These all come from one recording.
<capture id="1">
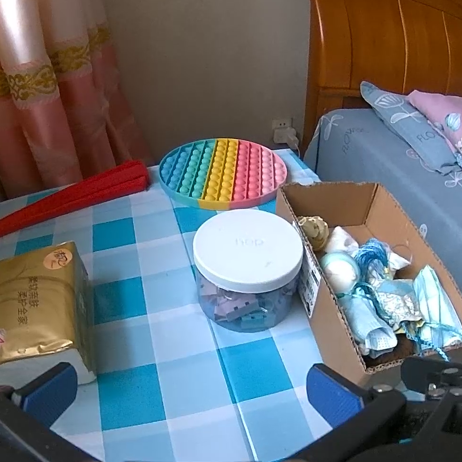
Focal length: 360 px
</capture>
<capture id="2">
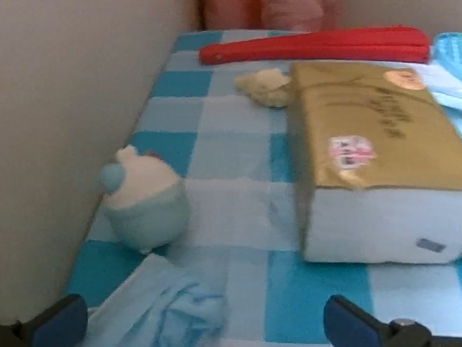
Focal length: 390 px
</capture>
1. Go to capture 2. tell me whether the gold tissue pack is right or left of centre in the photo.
Right
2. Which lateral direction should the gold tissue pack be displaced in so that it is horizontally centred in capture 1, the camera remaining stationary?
Right
